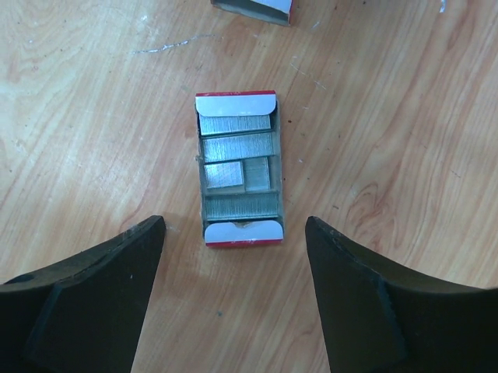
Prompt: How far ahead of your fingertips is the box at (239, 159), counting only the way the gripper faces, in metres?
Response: About 0.024 metres

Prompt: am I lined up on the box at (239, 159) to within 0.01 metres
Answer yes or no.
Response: No

